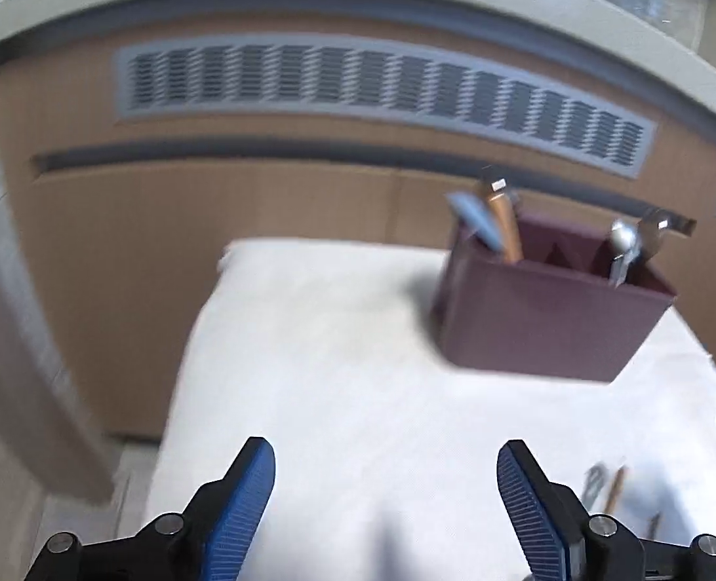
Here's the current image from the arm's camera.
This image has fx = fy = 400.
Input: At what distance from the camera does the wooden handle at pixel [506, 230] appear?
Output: 11.1 inches.
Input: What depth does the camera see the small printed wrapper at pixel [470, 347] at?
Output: No small printed wrapper visible.
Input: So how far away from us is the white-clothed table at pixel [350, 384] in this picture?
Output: 10.8 inches.
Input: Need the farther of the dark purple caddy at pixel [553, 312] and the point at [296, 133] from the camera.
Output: The point at [296, 133].
